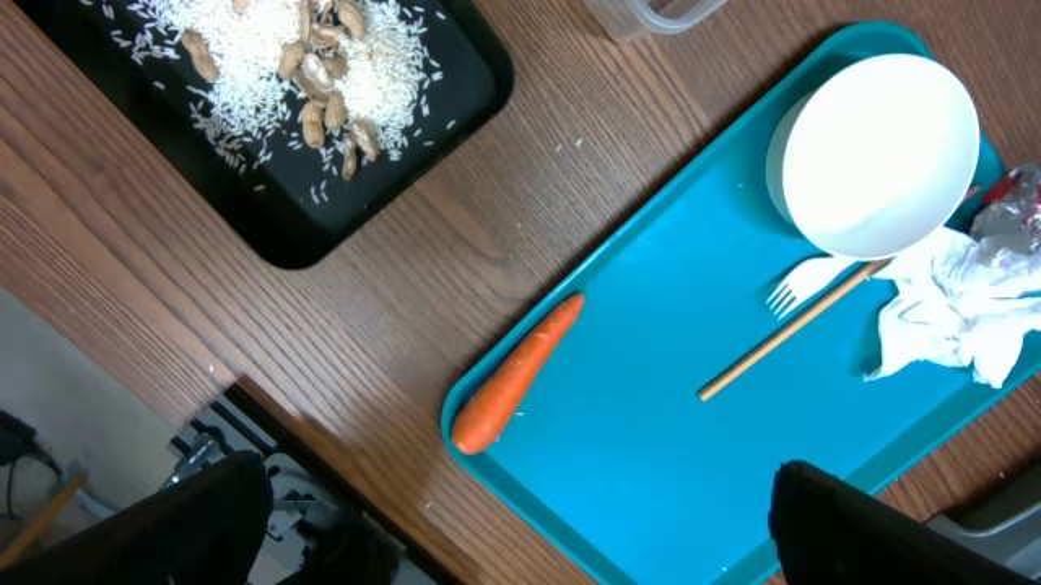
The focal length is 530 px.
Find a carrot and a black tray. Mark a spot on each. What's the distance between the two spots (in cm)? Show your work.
Carrot: pixel (479, 424), depth ~ 36.0 cm
Black tray: pixel (295, 228), depth ~ 34.3 cm
Difference across the image ~ 17.7 cm
Depth difference = 36.0 - 34.3 = 1.7 cm
Total distance = sqrt(difference across the image**2 + depth difference**2) = sqrt(17.7**2 + 1.7**2) = 17.8 cm
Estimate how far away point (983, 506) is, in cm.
44.1
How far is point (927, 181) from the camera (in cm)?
33.3
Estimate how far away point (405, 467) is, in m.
0.395
